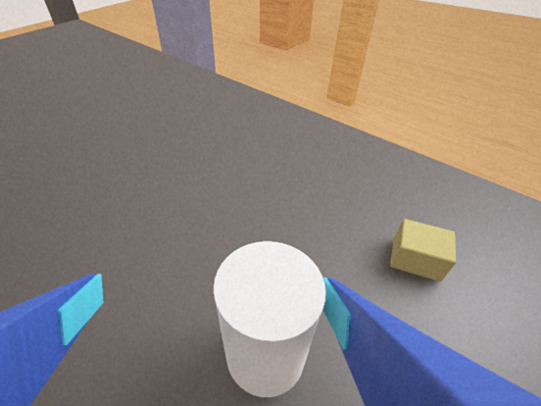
[request] find the forward offset of the block from the fingertips along the tool axis
[reply] Roughly 5.3 cm.
[request] Tell me the up/down offset of pixel (168,164) relative to the end effector's line of sight in the wrist image.
[reply] 4.2 cm up in the wrist view.
[request] Pixel (3,276) is how far from the camera?
[reply] Close to 20.5 cm.
[request] Along the gripper's pointing direction, how far is the fingertip plane from pixel (168,164)?
[reply] Pixel (168,164): 16.4 cm.
[request] From the wrist camera view, is the cylinder on the gripper's left side? Write 1 for yes and 0 for no.
[reply] 0
